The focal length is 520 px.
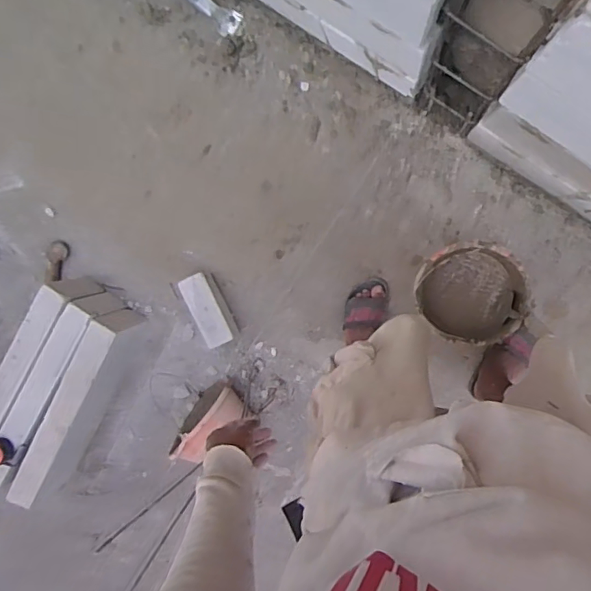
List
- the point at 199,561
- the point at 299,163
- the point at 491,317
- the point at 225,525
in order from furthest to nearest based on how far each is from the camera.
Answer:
the point at 299,163 → the point at 491,317 → the point at 225,525 → the point at 199,561

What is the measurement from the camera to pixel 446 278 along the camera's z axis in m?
1.274

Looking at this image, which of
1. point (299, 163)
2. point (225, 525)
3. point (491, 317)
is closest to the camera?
point (225, 525)

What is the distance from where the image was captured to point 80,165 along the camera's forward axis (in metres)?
1.559

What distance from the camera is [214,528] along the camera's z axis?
1.915 feet

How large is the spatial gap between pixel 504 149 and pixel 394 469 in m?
0.942

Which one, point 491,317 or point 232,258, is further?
point 232,258

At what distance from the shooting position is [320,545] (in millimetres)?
399

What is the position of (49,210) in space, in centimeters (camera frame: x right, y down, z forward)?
(-71.8, -24.9, 156.2)

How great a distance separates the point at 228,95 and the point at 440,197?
0.638 meters

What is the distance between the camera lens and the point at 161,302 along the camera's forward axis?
1511mm

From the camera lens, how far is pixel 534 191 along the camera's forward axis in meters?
1.317

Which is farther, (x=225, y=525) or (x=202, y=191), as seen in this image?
(x=202, y=191)

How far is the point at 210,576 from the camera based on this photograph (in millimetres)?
530

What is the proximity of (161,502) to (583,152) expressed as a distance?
4.918 feet

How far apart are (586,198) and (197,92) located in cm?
104.1

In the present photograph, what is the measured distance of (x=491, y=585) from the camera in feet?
0.929

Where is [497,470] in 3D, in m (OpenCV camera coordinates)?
(0.169, 0.146, 0.428)

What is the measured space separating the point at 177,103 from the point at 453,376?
109.5 cm

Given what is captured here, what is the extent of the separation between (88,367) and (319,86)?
96.2 cm

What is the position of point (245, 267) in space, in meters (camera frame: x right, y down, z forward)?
(-0.141, -0.079, 1.488)

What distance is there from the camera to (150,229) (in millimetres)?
1493

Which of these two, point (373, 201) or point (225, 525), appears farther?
point (373, 201)
